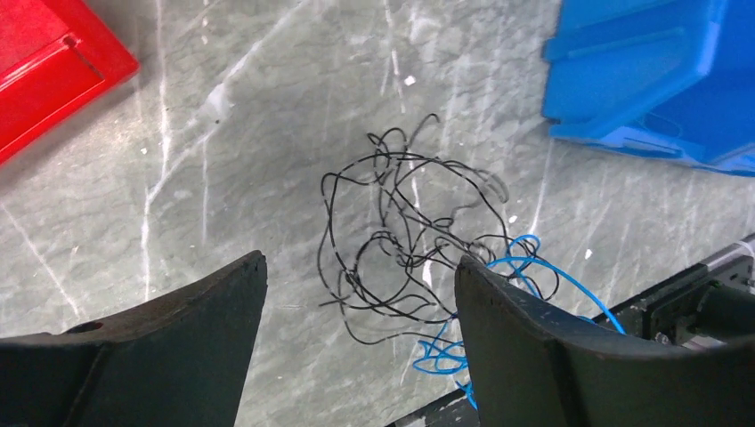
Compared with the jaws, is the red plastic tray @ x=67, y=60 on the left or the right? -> left
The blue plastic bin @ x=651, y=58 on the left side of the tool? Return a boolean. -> false
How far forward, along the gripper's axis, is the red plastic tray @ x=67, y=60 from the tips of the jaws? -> 0.060m
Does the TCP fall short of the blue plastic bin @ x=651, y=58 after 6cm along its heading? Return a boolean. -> true
